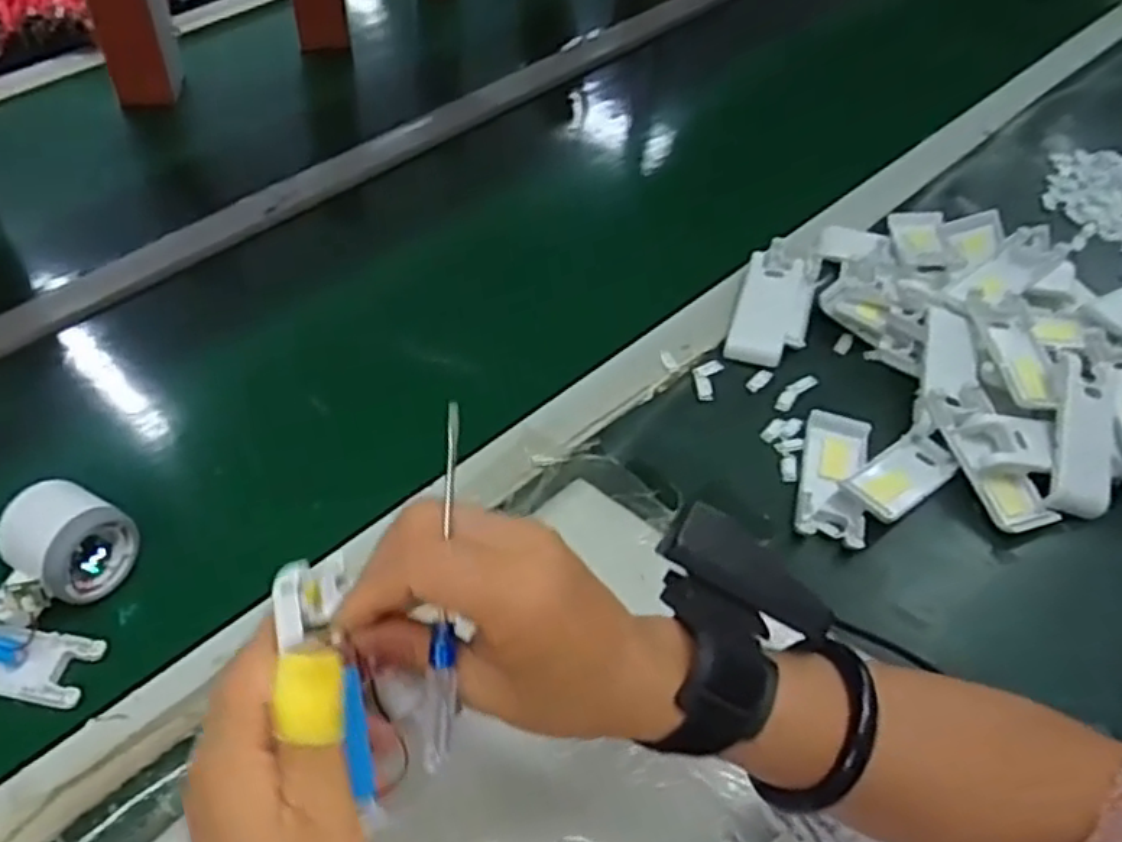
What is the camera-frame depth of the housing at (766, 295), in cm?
64.4
